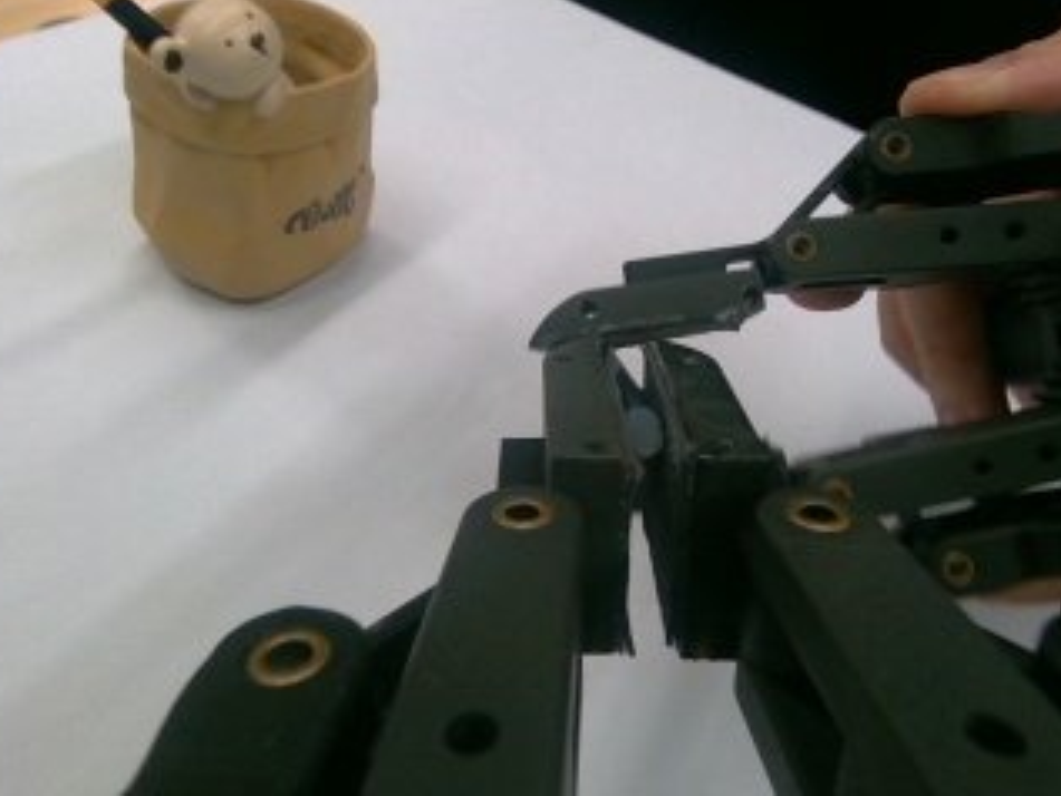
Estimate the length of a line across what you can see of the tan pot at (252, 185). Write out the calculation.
Actual size ≈ 7.6 cm
Edge pixels: (134, 156), (370, 137)
Size in pixels = √((370 − 134)² + (156 − 137)²) = 237 px
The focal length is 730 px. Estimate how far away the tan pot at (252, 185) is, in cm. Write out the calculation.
Depth = focal length × actual size / size in pixels = 730 × 7.6 / 237 = 23.4 cm
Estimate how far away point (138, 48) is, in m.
0.21
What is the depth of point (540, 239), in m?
0.32
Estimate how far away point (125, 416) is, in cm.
22.2
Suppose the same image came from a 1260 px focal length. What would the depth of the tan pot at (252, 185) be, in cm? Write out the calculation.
Depth = focal length × actual size / size in pixels = 1260 × 7.6 / 237 = 40.4 cm
